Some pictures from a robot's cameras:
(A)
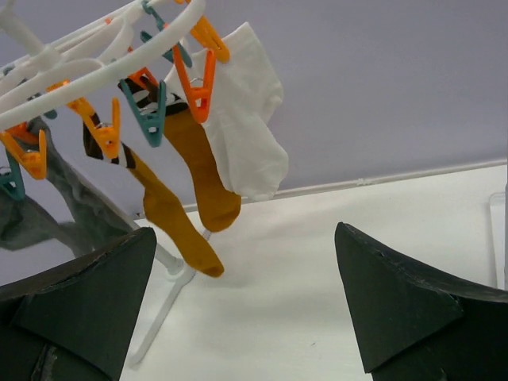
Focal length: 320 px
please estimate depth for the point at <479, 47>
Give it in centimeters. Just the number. 39.0
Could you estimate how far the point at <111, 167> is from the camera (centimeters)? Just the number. 74.3
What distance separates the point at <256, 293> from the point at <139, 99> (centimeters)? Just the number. 36.4
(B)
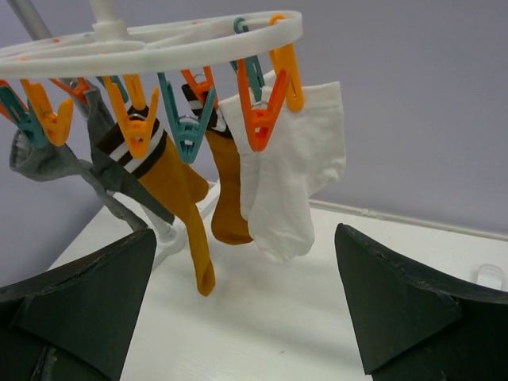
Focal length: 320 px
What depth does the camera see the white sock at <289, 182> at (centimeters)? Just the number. 31.7
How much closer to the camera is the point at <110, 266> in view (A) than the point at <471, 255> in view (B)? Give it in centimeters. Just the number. 40.0
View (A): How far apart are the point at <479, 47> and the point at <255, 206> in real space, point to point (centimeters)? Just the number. 45.2
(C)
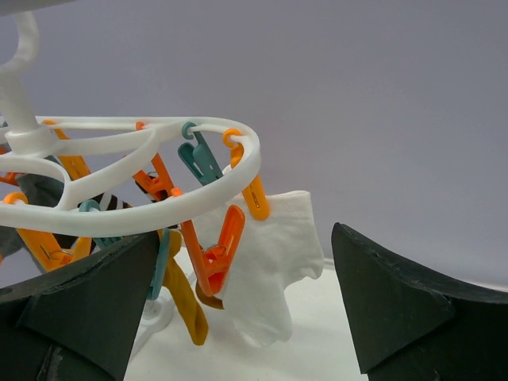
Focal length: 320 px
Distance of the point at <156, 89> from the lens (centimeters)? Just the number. 46.8
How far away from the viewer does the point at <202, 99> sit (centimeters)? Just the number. 45.3
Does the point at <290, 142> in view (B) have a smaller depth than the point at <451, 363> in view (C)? No
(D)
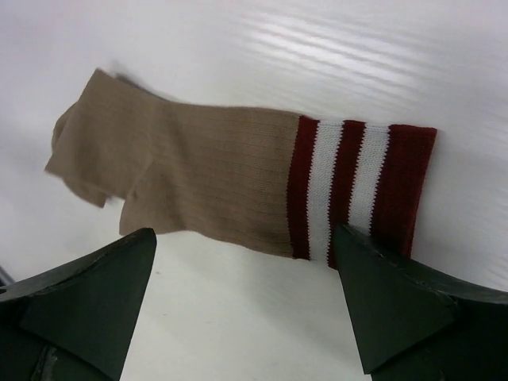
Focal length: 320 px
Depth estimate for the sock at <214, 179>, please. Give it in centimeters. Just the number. 17.6
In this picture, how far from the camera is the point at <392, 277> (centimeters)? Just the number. 8.8
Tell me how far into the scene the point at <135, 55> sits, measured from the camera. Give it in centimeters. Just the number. 18.4
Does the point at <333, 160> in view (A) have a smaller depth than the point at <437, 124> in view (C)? No
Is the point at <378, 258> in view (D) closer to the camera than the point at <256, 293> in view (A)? Yes
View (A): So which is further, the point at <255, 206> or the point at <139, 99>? point at <255, 206>
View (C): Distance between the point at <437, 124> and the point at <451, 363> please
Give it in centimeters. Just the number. 36.4
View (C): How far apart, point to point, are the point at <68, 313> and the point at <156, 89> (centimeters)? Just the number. 44.4
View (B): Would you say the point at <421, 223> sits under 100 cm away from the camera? Yes
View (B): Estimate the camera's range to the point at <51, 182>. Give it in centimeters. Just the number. 66.7
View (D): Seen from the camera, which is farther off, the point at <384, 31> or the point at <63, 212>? point at <63, 212>
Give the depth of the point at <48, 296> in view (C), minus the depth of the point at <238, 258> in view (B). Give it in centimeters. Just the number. -51.5
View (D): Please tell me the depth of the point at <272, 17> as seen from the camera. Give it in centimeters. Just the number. 13.8
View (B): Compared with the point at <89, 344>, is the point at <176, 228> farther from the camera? Yes
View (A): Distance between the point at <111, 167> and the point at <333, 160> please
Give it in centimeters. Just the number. 51.3
